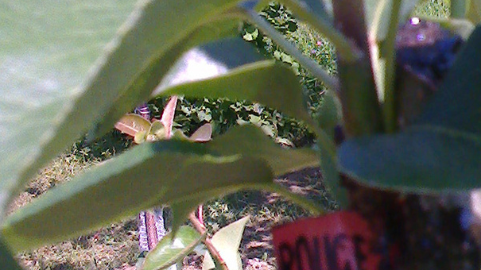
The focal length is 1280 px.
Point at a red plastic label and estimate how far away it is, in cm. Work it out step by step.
Location: (332, 262)
Edge pixels: (276, 262), (390, 260)
Size in pixels = √((390 - 276)² + (262 - 260)²) = 114 px
Actual size ≈ 2.8 cm
Depth = focal length × actual size / size in pixels = 1280 × 2.8 / 114 = 31.4 cm
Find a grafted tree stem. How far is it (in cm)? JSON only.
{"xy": [417, 225], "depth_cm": 31.0}
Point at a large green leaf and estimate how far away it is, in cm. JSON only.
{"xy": [75, 50], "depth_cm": 24.9}
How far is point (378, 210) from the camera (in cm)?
32.1
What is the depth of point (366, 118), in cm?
32.1
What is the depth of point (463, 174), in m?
0.27
